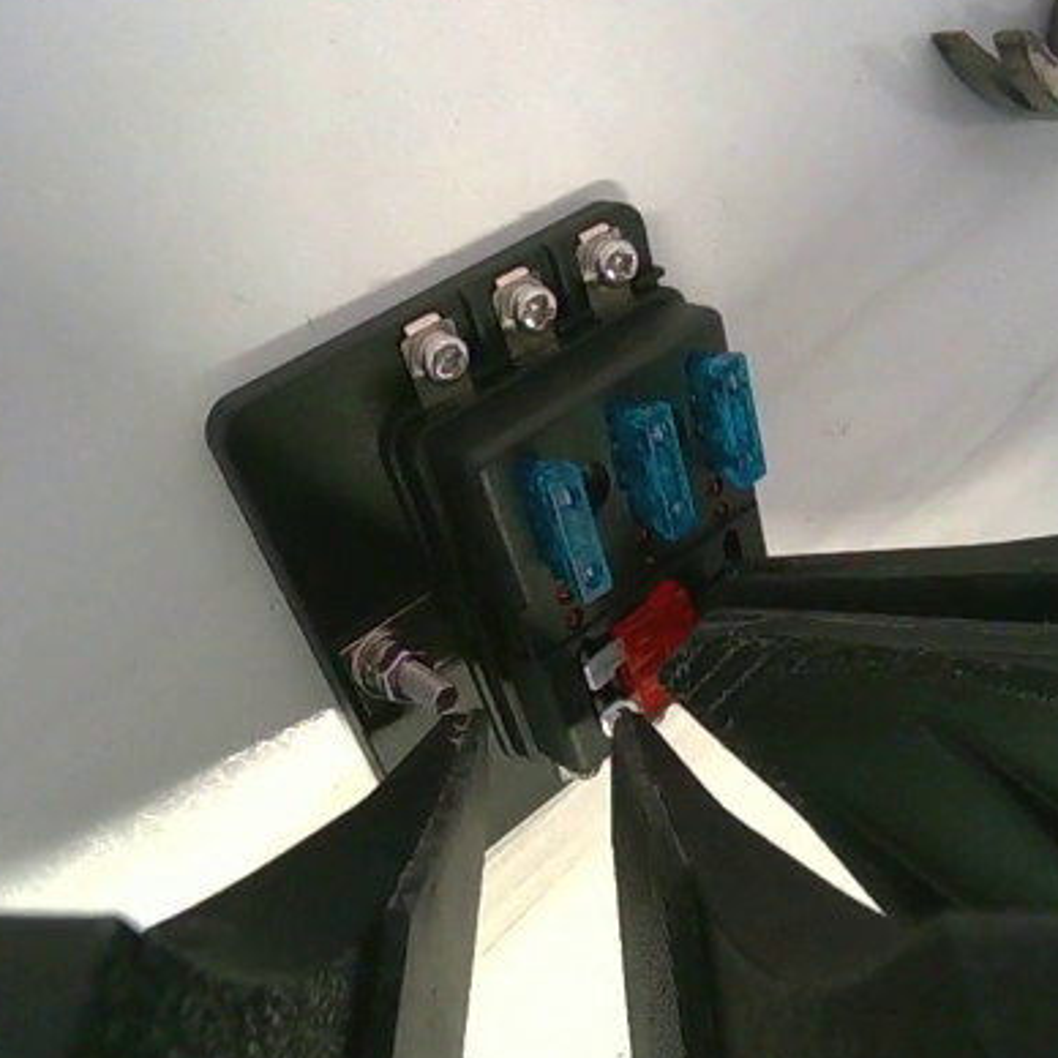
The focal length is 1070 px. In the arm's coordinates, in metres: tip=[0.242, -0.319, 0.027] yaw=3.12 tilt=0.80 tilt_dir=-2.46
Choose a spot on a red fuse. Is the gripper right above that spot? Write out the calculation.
Red fuse: pixel (661, 625)
Going straight down, the gripper lands at: (499, 720)
Error right in the picture ≈ 0.023 m
Error up in the picture ≈ 0.011 m
Picture right, in the arm's axes = (cos(yaw), sin(yaw)) = (cos(3.12), sin(3.12)) = (-1.000, 0.022)
Picture up, in the arm's axes = (-sin(yaw), cos(yaw)) = (-0.022, -1.000)
Move = error right × picture right + error up × picture up = 0.023 × (-1.000, 0.022) + 0.011 × (-0.022, -1.000) = (-0.023, -0.010) m
Goal = tip + move = (0.242, -0.319) + (-0.023, -0.010) = (0.219, -0.329) m
Distance to move = √((-0.023)² + (-0.010)²) = 0.025 m
Lined up (within 0.02 m)? 0.025 ≥ 0.02, so no
